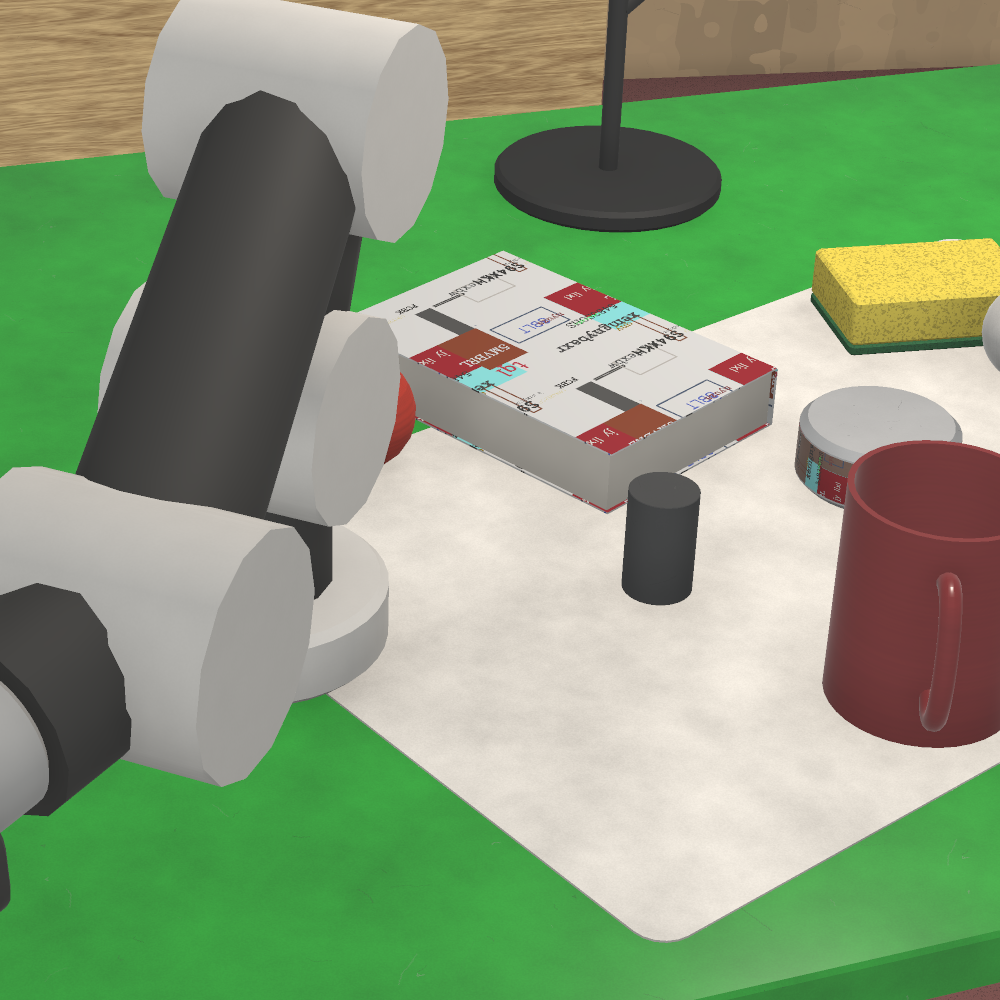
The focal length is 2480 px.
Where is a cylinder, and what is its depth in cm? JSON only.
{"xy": [660, 538], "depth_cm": 118.2}
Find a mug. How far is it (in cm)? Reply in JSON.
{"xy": [918, 596], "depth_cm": 107.2}
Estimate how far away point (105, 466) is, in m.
0.902
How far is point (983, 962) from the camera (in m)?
1.009
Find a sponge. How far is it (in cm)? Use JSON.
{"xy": [907, 294], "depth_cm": 143.0}
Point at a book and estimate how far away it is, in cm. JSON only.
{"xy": [570, 379], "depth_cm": 132.4}
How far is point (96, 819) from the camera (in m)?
1.046
